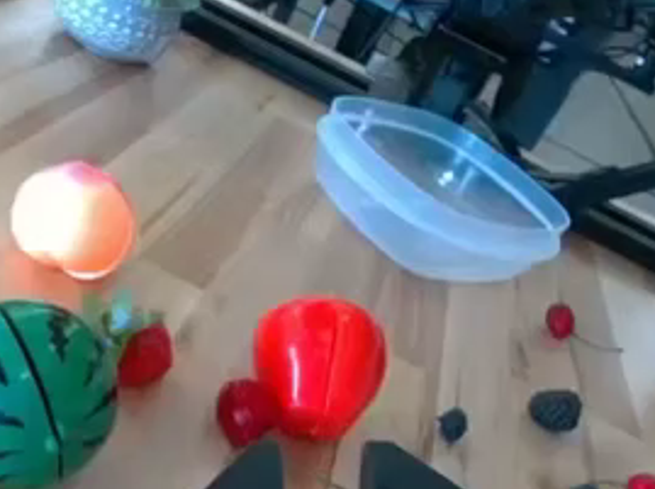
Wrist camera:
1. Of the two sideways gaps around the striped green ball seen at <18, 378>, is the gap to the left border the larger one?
no
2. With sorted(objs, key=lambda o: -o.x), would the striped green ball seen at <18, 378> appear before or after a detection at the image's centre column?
after
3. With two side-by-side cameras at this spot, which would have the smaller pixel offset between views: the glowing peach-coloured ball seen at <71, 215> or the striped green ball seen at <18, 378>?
the glowing peach-coloured ball
